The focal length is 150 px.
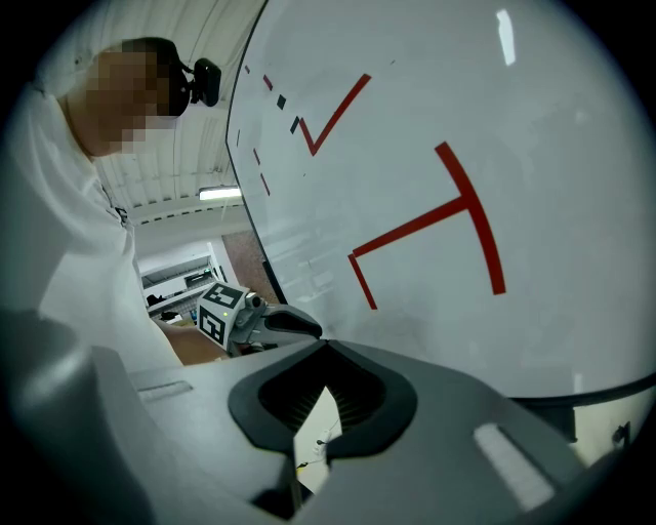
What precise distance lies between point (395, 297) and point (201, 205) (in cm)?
343.5

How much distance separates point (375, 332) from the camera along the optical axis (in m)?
0.213

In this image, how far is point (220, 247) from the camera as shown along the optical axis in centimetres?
547.2

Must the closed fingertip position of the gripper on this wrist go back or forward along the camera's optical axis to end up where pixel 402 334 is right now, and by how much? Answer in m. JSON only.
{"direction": "forward", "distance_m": 0.069}

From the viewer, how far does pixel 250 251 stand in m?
5.199

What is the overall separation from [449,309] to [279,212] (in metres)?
0.330

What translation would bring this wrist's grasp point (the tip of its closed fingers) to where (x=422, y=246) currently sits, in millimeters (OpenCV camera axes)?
(90, -68, 19)

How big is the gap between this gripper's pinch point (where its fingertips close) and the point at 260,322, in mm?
169

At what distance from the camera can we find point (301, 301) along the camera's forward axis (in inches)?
15.44

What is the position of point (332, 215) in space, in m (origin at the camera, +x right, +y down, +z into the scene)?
(0.004, -0.062, 0.199)

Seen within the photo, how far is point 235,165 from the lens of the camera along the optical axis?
47.7 centimetres

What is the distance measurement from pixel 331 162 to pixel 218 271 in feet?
7.582

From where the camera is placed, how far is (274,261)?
45.0cm

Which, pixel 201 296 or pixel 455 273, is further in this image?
pixel 201 296

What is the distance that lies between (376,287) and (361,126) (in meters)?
0.178

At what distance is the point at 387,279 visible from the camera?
0.167 metres

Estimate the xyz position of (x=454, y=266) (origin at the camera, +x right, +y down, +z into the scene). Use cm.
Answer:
(10.5, 0.2, 10.9)

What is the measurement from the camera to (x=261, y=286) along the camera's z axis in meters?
5.358

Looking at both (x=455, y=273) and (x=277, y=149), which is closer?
(x=455, y=273)

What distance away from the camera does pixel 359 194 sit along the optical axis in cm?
15.6

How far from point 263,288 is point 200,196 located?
419.7cm

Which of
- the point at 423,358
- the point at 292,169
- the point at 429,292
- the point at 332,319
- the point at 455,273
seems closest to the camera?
the point at 455,273

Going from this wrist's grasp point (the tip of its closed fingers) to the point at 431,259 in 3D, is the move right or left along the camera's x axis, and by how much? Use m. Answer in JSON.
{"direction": "right", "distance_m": 0.097}

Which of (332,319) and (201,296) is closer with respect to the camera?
(201,296)

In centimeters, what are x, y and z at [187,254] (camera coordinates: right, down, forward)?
(-328.4, -19.3, 282.2)

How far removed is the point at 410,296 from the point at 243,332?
0.230 m

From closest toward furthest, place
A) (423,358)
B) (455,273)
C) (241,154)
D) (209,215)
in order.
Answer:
(455,273)
(423,358)
(241,154)
(209,215)
